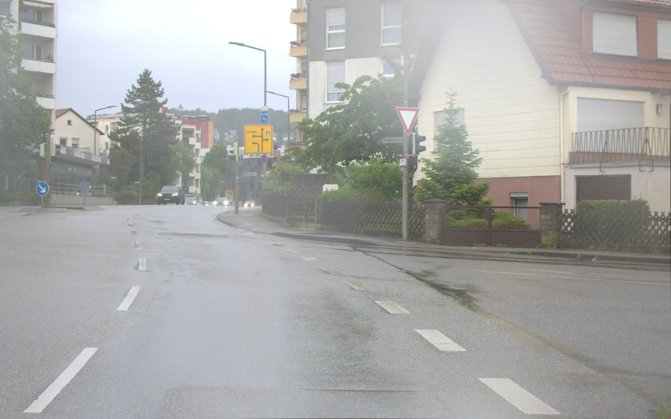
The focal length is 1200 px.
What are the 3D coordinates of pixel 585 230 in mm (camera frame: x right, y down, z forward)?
(6101, 607, 28965)

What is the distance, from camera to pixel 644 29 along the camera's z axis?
34.5 meters

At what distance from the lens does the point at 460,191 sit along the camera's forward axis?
32.0 m

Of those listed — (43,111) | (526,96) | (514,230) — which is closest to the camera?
(514,230)

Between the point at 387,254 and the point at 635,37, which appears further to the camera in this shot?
the point at 635,37

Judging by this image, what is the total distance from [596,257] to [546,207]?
124 inches

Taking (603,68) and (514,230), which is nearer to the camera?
(514,230)

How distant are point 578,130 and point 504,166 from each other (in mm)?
3238

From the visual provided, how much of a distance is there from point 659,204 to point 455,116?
364 inches

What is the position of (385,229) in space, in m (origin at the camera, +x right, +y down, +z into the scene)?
(1.44, 0.66, 33.05)

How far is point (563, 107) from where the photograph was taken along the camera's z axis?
32.8 metres

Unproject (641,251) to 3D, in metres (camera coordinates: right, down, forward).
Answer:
(7.06, 1.05, 27.44)

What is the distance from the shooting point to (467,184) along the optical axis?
3207 centimetres

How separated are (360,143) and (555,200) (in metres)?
10.8

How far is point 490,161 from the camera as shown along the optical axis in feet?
106

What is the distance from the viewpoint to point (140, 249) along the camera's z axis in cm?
2524

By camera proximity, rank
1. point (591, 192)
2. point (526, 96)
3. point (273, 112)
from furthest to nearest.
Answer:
1. point (273, 112)
2. point (526, 96)
3. point (591, 192)

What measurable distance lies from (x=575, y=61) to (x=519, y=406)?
2564 cm

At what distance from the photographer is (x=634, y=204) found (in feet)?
95.8

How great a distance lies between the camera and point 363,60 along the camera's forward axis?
209ft

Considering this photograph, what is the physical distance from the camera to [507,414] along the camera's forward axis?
817cm

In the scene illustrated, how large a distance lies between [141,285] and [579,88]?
18796 mm

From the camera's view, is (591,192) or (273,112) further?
(273,112)
